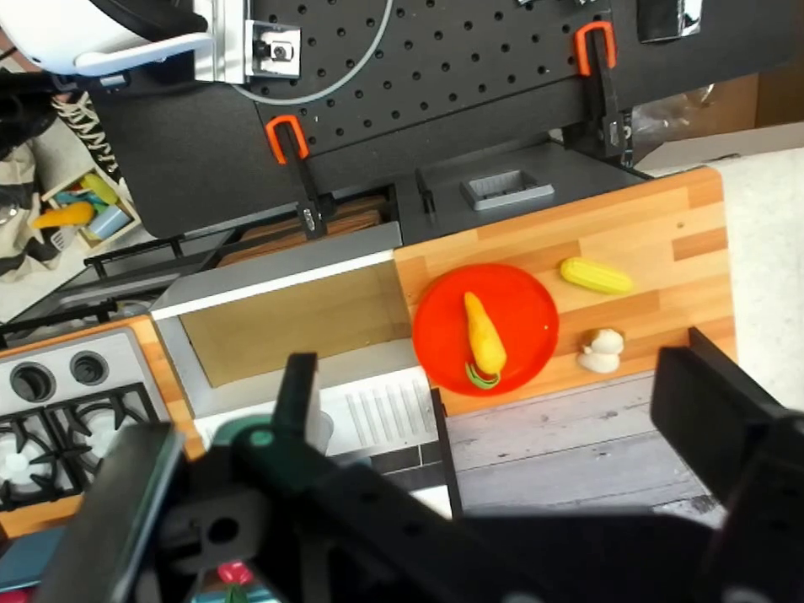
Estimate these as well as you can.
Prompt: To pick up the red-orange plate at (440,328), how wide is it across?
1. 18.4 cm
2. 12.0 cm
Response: 1.

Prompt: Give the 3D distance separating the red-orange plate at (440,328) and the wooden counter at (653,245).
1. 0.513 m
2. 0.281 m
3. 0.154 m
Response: 2.

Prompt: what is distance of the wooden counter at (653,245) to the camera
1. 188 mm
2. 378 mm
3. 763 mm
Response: 3.

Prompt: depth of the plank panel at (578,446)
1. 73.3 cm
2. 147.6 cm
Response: 1.

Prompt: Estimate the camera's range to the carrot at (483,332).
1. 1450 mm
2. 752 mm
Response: 2.

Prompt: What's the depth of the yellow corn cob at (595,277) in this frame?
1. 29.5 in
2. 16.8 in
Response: 1.

